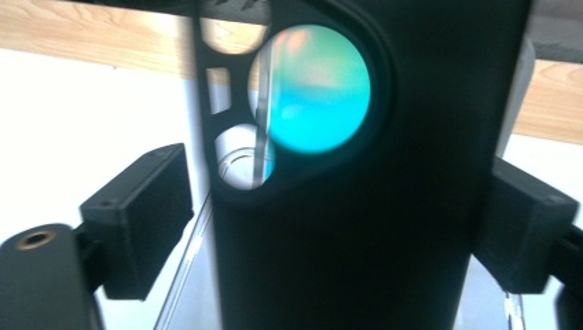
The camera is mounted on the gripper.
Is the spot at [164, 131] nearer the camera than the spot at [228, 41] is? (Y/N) Y
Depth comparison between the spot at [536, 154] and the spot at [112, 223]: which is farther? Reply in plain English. The spot at [536, 154] is further.
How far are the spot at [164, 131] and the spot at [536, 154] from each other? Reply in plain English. Looks like 248 mm.
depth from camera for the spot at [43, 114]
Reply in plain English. Maybe 230 mm.
